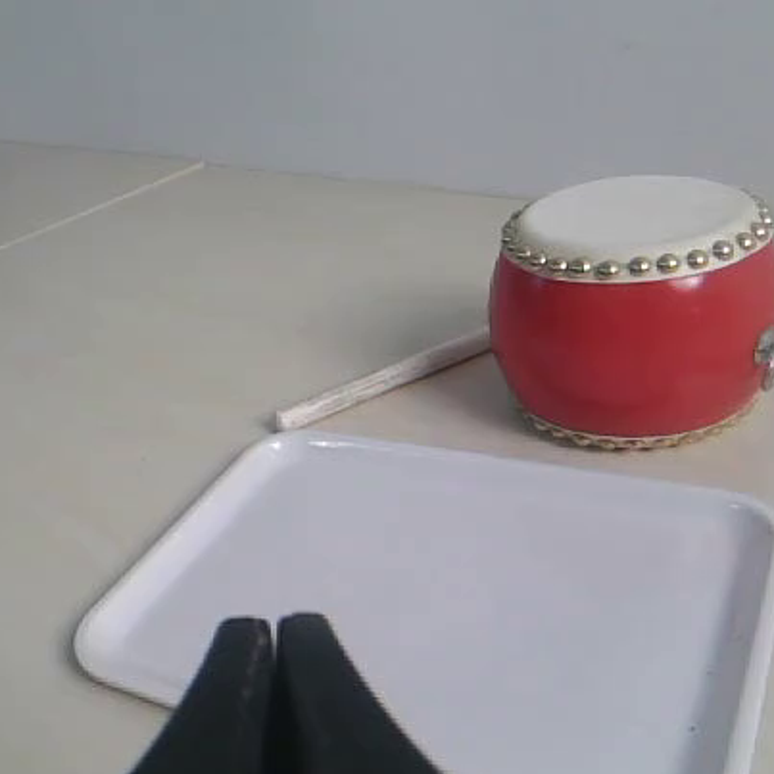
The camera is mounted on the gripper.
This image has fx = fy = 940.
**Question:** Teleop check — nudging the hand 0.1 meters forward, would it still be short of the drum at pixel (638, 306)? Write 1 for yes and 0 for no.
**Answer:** 1

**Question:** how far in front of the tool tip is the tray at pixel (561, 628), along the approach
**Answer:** 0.23 meters

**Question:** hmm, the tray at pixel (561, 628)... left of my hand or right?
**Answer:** right

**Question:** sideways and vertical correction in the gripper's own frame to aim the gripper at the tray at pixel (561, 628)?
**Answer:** right 0.12 meters, down 0.14 meters

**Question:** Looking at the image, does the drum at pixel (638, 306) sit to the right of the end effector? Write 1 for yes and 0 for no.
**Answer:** 1

